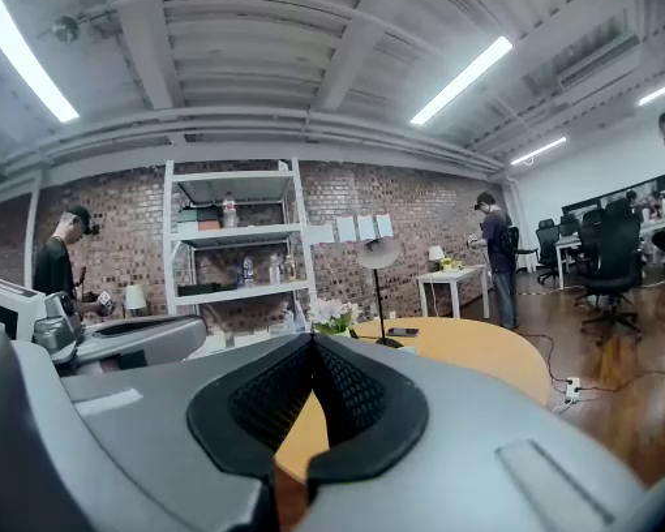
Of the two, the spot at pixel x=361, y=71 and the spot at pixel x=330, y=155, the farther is the spot at pixel x=330, y=155.
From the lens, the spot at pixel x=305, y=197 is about 203 centimeters away.
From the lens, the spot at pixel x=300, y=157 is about 203 centimeters away.
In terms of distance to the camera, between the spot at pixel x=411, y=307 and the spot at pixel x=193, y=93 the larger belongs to the spot at pixel x=411, y=307.
